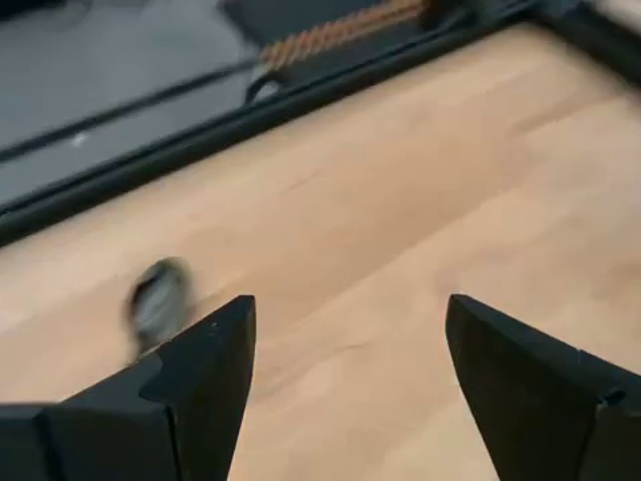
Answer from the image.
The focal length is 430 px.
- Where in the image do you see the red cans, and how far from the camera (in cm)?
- I don't see any red cans in this image.
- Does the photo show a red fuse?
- No
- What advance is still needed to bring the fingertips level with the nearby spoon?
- The gripper's remaining advance to be level with the nearby spoon is 15.1 cm.
